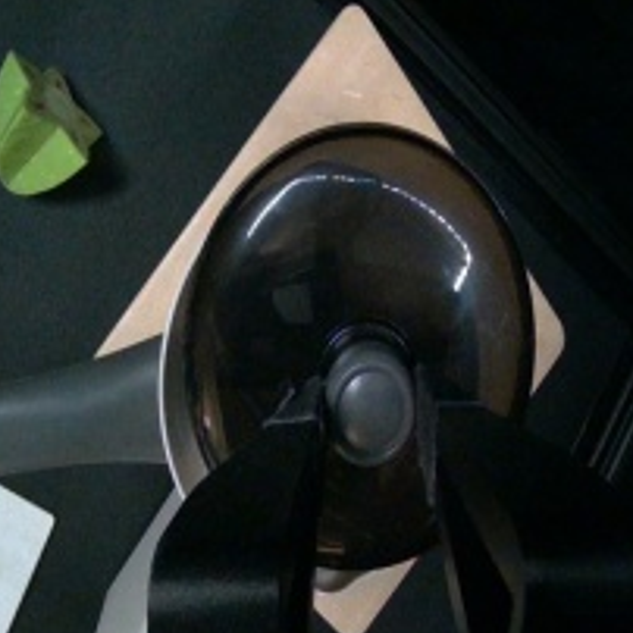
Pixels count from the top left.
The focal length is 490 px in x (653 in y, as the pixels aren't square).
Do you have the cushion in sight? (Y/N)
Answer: N
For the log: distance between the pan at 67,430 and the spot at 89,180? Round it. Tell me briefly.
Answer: I get 18 cm.
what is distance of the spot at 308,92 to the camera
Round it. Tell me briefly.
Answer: The depth is 21 cm.
